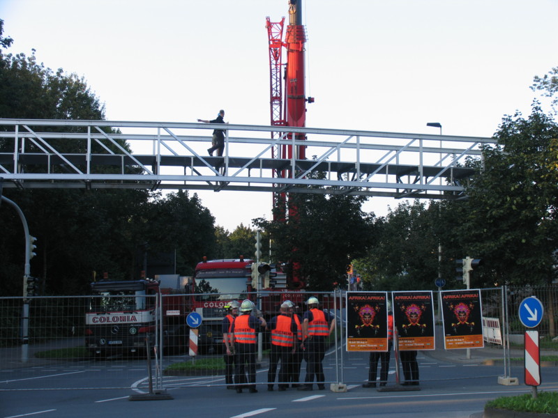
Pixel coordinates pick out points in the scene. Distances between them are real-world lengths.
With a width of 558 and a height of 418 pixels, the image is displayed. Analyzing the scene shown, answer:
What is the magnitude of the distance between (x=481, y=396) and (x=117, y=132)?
4490 cm

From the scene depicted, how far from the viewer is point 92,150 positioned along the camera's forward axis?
151 feet

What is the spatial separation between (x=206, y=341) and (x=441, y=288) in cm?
3007

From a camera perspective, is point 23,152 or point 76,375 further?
point 23,152

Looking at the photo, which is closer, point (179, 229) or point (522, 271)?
point (522, 271)

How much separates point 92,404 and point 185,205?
48.1 metres

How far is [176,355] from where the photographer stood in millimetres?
13445

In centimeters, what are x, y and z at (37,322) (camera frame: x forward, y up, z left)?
(1363, -223, 473)

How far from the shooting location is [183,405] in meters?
11.4

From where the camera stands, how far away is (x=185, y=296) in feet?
43.5

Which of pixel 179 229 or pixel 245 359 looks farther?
pixel 179 229

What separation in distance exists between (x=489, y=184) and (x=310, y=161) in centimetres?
570

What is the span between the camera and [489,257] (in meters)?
22.3

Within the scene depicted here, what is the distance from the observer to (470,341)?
1323 centimetres

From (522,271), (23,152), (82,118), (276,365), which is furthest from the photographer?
(82,118)

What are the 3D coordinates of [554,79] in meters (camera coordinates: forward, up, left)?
(26.19, 4.86, -10.33)

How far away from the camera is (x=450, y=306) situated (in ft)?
43.6

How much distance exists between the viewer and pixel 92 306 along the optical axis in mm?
13617

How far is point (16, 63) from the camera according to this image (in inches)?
1468

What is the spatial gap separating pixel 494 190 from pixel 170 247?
123ft

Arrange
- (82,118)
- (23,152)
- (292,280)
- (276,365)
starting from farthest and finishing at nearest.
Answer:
(82,118), (292,280), (23,152), (276,365)

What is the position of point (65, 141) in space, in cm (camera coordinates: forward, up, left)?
(3662, 354, 1119)

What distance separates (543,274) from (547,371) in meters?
6.09
